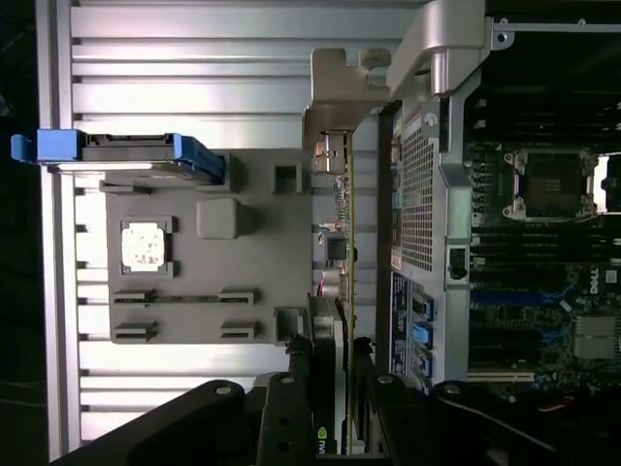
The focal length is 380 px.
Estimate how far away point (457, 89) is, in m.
0.252
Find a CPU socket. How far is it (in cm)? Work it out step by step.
Pixel: (553, 179)
Endpoints: (514, 185), (592, 186)
Span in pixels = √((592 − 514)² + (186 − 185)²) = 78 px
Physical span ≈ 8.1 cm
Distance from the camera = focal length × physical span / span in pixels = 380 × 8.1 / 78 = 39.5 cm
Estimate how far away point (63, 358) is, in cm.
42.1
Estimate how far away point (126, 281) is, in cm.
40.7
